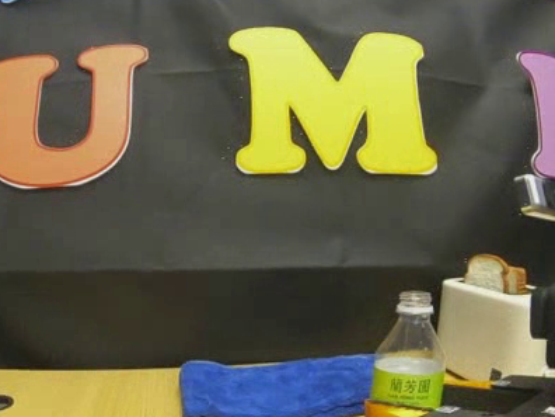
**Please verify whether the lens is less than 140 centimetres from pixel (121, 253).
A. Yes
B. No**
A. Yes

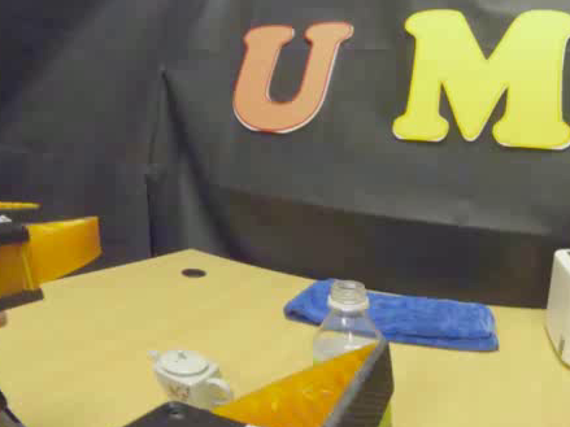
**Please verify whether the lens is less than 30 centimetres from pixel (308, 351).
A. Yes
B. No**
B. No

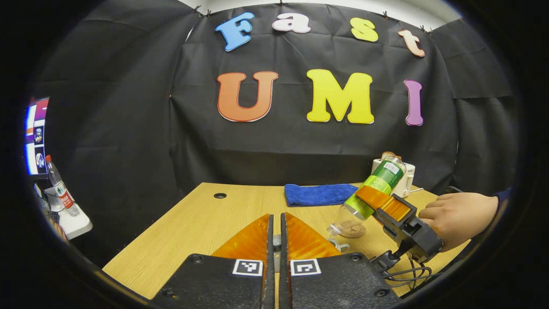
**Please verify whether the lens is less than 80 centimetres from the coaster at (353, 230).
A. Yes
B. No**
A. Yes

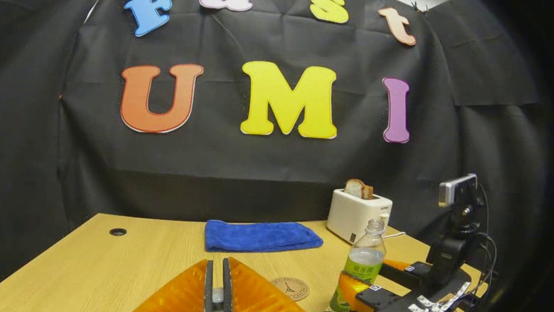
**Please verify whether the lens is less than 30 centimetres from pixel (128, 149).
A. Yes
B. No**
B. No

